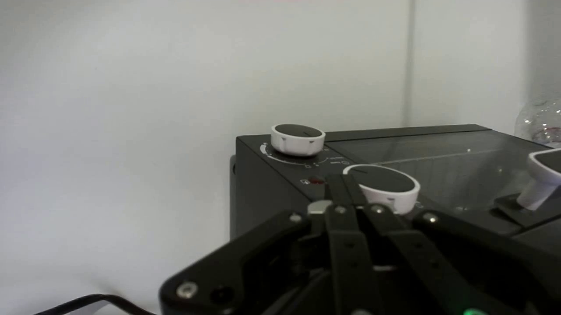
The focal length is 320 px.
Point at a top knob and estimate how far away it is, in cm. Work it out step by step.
Location: (296, 139)
Edges: (271, 137), (323, 143)
Span in the image = sqrt((323 - 271)^2 + (143 - 137)^2) = 52 px
Actual span: about 3.8 cm
Depth = focal length * actual span / span in the image = 320 * 3.8 / 52 = 23.4 cm
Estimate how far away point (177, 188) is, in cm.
27.7
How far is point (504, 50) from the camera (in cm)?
45.8
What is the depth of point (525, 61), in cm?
48.8
